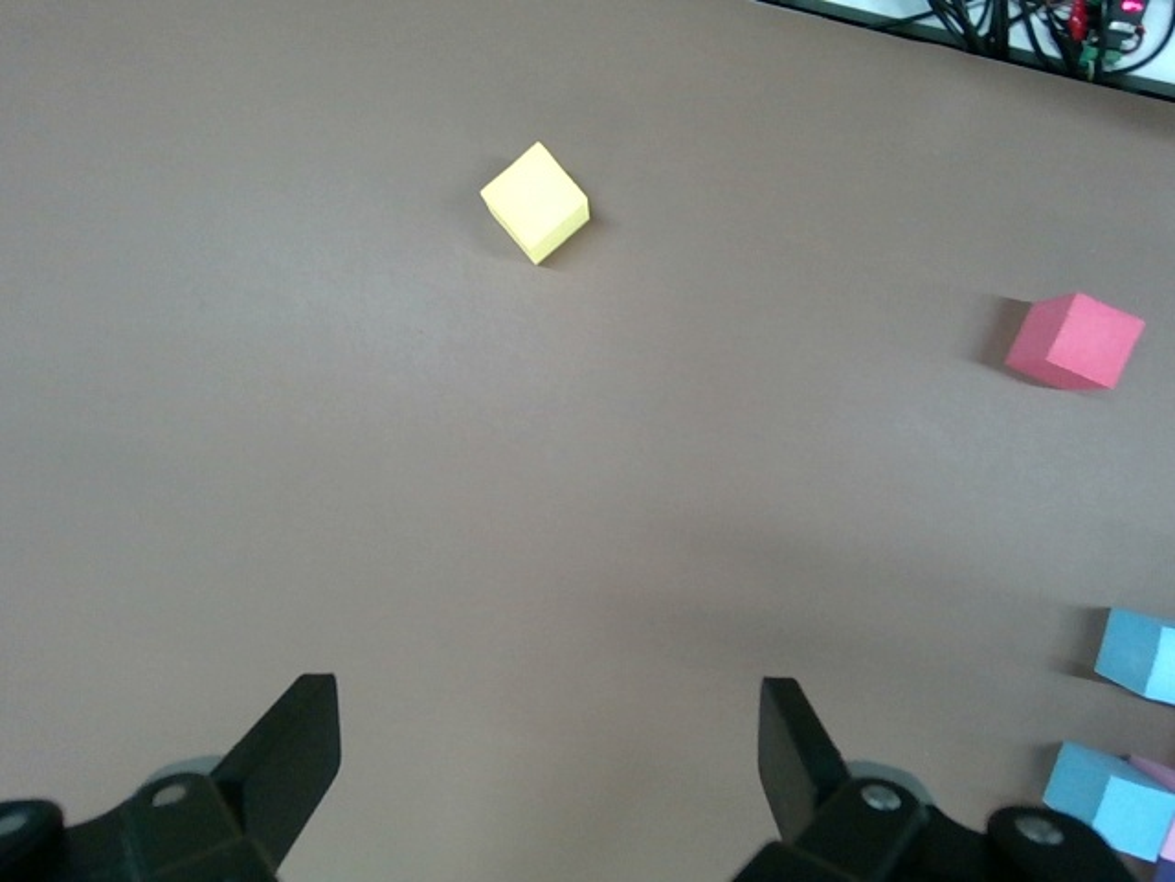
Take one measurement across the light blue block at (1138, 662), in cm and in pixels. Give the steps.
Physical size ≈ 6.6 cm
Endpoints: (1133, 692), (1148, 616)
Size in pixels = sqrt((1148 - 1133)^2 + (692 - 616)^2) = 77 px
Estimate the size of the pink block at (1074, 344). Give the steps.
Physical size ≈ 7.6 cm
Endpoints: (1056, 386), (1094, 300)
Size in pixels = sqrt((1094 - 1056)^2 + (386 - 300)^2) = 94 px
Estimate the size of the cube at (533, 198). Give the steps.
Physical size ≈ 7.3 cm
Endpoints: (506, 167), (568, 238)
Size in pixels = sqrt((568 - 506)^2 + (238 - 167)^2) = 94 px
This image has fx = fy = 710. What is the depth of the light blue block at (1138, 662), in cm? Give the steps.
Distance = focal length * physical size / size in pixels = 710 * 6.6 / 77 = 60.9 cm
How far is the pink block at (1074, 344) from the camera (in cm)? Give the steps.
Distance = focal length * physical size / size in pixels = 710 * 7.6 / 94 = 57.4 cm
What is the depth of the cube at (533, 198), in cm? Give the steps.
Distance = focal length * physical size / size in pixels = 710 * 7.3 / 94 = 55.1 cm
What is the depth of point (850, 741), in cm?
64.8
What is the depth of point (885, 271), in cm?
62.3
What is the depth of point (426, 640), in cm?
64.9
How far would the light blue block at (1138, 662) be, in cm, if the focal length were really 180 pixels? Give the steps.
Distance = focal length * physical size / size in pixels = 180 * 6.6 / 77 = 15.4 cm
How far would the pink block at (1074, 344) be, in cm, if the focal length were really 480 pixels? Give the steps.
Distance = focal length * physical size / size in pixels = 480 * 7.6 / 94 = 38.8 cm
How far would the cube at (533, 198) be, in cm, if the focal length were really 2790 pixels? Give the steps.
Distance = focal length * physical size / size in pixels = 2790 * 7.3 / 94 = 216.7 cm
